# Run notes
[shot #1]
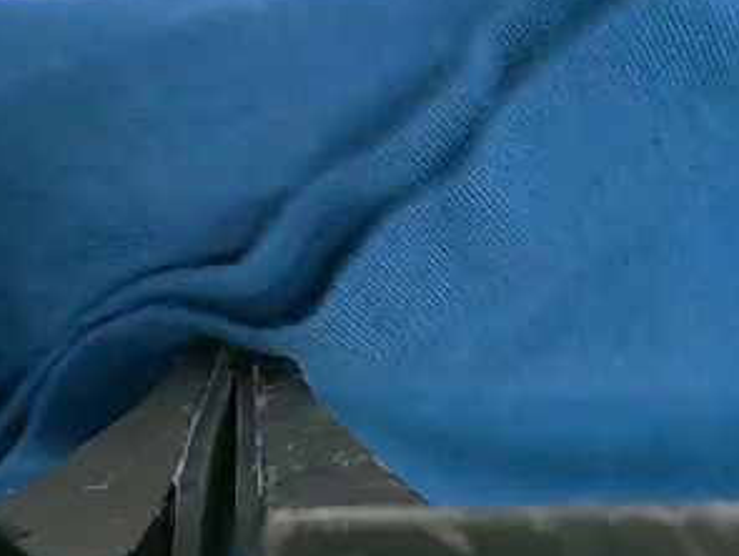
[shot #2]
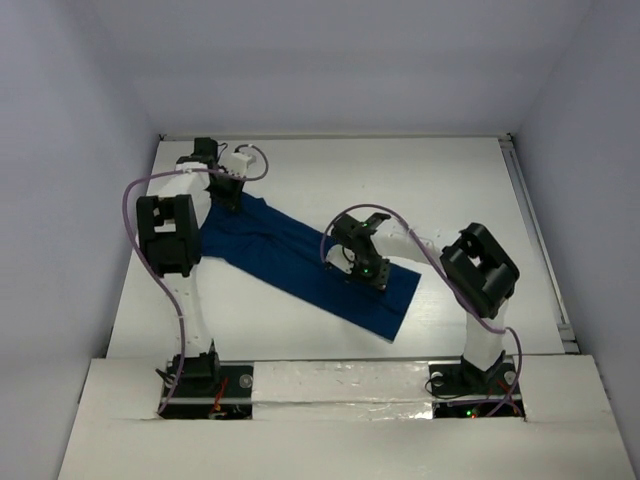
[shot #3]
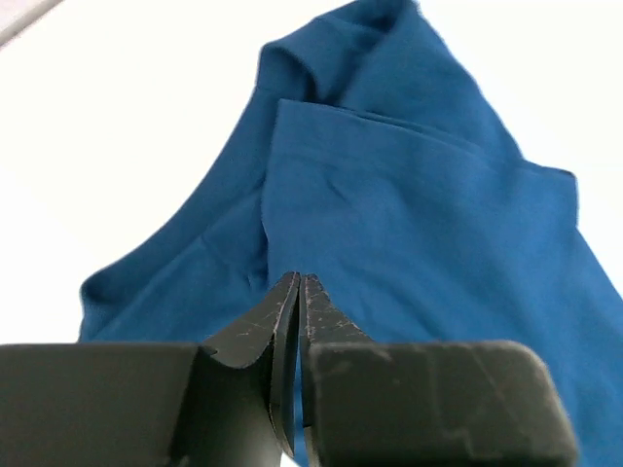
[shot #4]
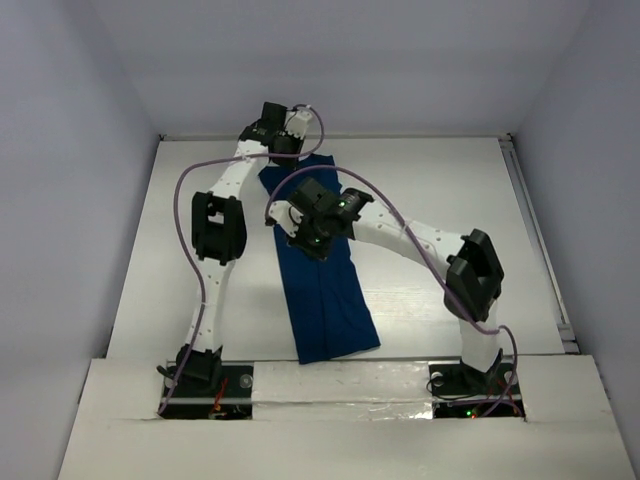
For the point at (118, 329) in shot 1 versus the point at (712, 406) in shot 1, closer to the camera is the point at (118, 329) in shot 1.
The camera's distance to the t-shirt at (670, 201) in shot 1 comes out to 16.1cm.
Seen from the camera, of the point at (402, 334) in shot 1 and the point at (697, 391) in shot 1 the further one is the point at (697, 391) in shot 1.
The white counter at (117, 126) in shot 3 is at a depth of 18.9cm.
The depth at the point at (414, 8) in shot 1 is 13.8cm.
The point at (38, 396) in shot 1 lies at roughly 13.1cm from the camera.
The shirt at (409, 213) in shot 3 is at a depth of 20.3cm.
